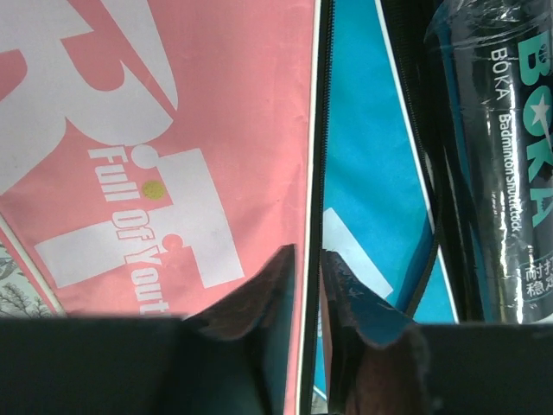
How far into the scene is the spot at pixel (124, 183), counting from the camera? About 8.0 inches
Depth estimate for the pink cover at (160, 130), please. About 7.7 inches
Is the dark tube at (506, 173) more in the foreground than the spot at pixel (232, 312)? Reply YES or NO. NO
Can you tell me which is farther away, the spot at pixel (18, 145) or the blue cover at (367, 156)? The blue cover at (367, 156)
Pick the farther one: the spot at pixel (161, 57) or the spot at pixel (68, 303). The spot at pixel (68, 303)
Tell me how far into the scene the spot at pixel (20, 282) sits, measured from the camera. About 9.8 inches
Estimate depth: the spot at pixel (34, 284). About 8.9 inches
